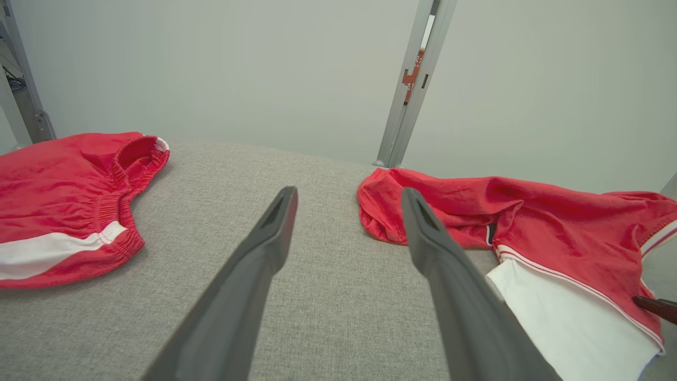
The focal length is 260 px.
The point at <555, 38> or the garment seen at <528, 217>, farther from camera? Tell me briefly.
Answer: The point at <555, 38>.
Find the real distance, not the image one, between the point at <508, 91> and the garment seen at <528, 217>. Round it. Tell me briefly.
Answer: 52 cm
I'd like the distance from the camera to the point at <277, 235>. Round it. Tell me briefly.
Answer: Somewhere near 8 cm.
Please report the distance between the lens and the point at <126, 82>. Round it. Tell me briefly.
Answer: 68 cm.
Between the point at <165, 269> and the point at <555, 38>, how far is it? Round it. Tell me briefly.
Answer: The distance is about 88 cm.
